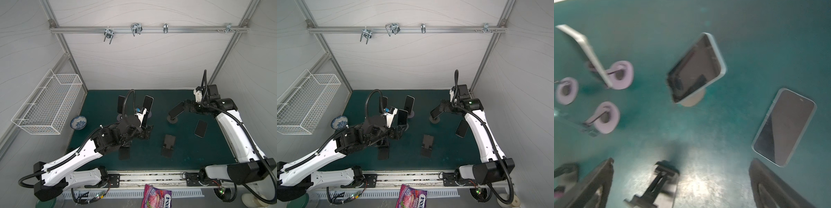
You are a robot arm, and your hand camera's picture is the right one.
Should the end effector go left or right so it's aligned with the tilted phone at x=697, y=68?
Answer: Right.
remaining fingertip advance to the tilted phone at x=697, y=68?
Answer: 18.4 cm.
